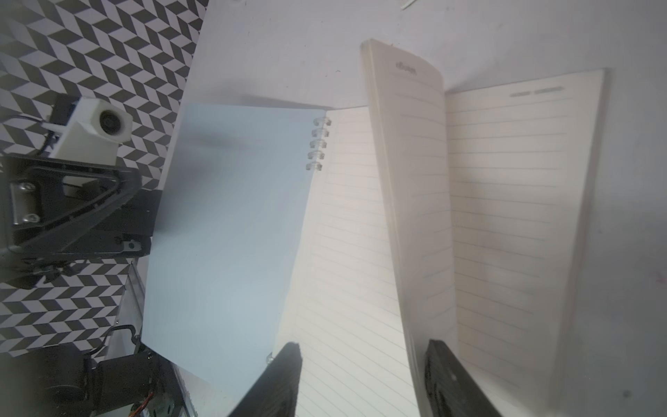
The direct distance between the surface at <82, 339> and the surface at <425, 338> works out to 76.0 cm.
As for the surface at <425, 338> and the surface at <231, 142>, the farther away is the surface at <231, 142>.
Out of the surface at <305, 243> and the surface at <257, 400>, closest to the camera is the surface at <257, 400>.
